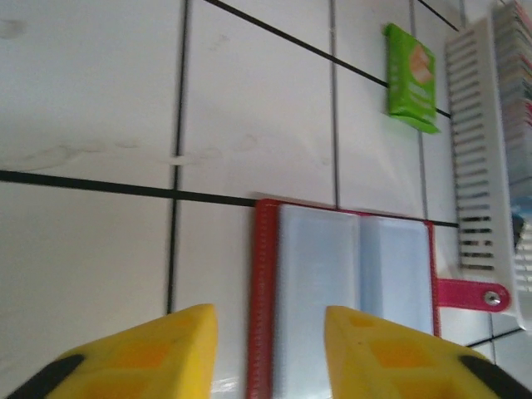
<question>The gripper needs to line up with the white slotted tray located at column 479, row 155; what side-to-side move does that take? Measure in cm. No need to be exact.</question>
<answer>Right by 17 centimetres</answer>
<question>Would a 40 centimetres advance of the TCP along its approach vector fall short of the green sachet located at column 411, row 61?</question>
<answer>No</answer>
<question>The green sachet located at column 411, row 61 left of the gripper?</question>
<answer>No</answer>
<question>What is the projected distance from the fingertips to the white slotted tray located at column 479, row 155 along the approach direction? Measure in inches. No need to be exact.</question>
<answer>7 inches</answer>
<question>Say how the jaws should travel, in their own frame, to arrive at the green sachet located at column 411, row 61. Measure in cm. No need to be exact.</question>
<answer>Right by 11 centimetres, up by 6 centimetres, forward by 19 centimetres</answer>
